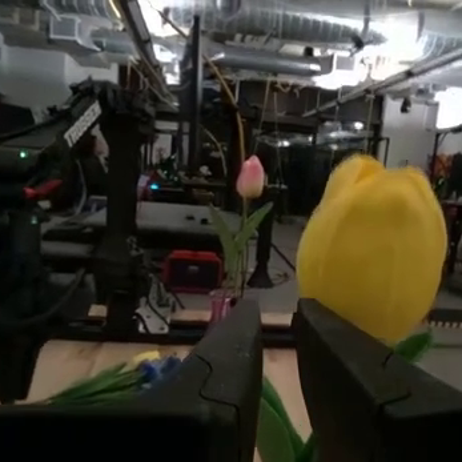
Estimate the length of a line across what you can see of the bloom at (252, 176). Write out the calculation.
Physical size ≈ 5.0 cm
Endpoints: (245, 199), (258, 158)
Size in the image = sqrt((258 - 245)^2 + (199 - 158)^2) = 43 px
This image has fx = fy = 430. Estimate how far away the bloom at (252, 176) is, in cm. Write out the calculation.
Distance from the camera = focal length * physical size / size in the image = 430 * 5.0 / 43 = 50.0 cm
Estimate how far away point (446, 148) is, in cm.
533.4
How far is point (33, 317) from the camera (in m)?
0.42
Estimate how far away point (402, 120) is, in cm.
543.7
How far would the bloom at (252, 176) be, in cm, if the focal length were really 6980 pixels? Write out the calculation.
Distance from the camera = focal length * physical size / size in the image = 6980 * 5.0 / 43 = 811.6 cm
